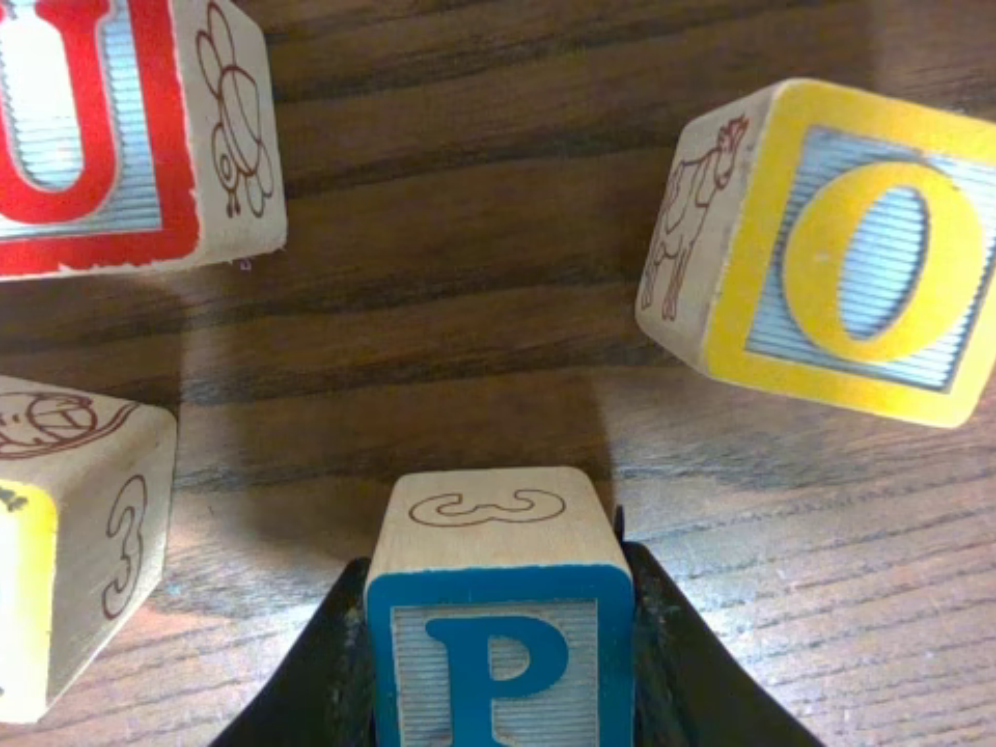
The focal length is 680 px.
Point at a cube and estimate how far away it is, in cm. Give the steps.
Location: (853, 216)
Edges: (809, 400), (884, 98)
Size in pixels = sqrt((884 - 809)^2 + (400 - 98)^2) = 311 px
True size: about 3.0 cm
Depth = focal length * true size / size in pixels = 680 * 3.0 / 311 = 6.6 cm
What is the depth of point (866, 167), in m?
0.06
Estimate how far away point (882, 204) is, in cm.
6.5
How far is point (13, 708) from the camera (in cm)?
7.6
